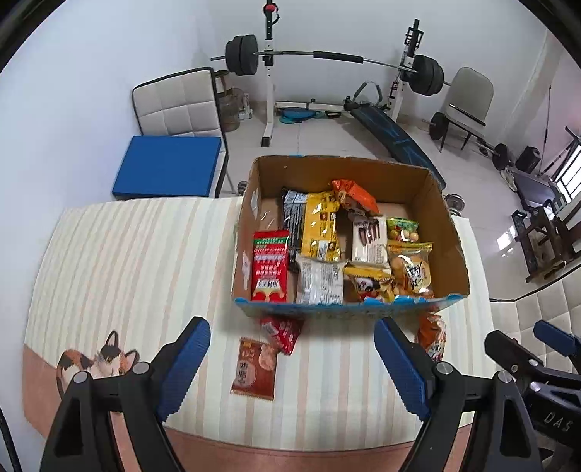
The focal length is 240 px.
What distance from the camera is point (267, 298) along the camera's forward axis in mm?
349

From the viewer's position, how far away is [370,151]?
5.455 feet

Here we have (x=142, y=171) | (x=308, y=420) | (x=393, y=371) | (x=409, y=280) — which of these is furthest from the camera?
(x=142, y=171)

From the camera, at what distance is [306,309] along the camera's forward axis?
0.299 meters

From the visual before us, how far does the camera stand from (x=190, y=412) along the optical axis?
0.269 meters

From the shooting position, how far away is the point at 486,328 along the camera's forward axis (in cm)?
32.9

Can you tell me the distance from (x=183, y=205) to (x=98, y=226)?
0.828 ft

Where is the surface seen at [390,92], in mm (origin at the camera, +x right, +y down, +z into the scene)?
(774, -1136, 1488)

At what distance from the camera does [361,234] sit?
1.295ft

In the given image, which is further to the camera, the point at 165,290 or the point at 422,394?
the point at 165,290

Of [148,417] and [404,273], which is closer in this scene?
[148,417]

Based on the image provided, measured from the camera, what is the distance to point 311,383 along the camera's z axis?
0.986 feet

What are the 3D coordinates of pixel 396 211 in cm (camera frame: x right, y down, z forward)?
(21.8, -5.2, 45.5)

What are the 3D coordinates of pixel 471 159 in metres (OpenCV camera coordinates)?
(1.726, -0.772, 1.706)

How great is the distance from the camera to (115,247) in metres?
0.422

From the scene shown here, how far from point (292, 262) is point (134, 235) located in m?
0.349

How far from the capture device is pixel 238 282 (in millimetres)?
292

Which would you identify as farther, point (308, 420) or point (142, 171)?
point (142, 171)

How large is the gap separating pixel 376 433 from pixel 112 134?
119.2cm

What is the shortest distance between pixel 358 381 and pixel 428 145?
2.091 m

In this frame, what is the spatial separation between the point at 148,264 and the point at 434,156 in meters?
2.084

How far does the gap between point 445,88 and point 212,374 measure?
241.8 centimetres

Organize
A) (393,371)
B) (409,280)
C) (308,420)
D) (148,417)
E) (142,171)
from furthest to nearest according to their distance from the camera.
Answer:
(142,171)
(409,280)
(308,420)
(393,371)
(148,417)
